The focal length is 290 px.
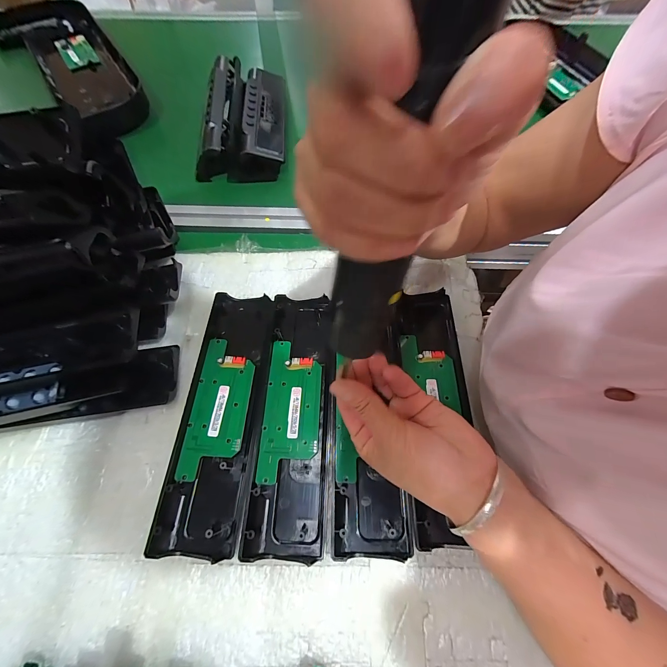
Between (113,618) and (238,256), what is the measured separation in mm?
365

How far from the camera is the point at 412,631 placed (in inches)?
8.90

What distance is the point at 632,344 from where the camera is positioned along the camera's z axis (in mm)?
139

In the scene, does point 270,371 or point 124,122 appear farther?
point 124,122

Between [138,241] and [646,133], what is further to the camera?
[138,241]

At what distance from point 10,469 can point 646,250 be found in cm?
51.4

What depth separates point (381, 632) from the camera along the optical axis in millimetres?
225

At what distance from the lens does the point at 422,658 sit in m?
0.221

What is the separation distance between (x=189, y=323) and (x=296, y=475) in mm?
209

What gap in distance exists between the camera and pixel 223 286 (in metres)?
0.360

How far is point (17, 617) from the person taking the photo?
23.3cm

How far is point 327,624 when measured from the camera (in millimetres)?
229

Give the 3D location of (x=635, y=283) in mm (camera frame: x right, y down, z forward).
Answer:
(145, -24, 140)

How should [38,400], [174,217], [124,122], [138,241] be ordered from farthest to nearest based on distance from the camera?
[124,122]
[174,217]
[138,241]
[38,400]

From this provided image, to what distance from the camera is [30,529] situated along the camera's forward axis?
0.258 meters

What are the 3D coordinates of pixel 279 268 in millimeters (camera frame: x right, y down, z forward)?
(-69, -83, 375)

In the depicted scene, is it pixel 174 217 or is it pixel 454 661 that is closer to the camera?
pixel 454 661

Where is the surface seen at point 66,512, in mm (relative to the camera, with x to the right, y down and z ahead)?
(-240, 161, 263)

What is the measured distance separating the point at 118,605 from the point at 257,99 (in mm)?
660

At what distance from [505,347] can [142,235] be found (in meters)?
0.370

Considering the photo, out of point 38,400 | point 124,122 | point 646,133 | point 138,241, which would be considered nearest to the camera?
point 646,133

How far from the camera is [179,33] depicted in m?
0.681

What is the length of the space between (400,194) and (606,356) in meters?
0.142
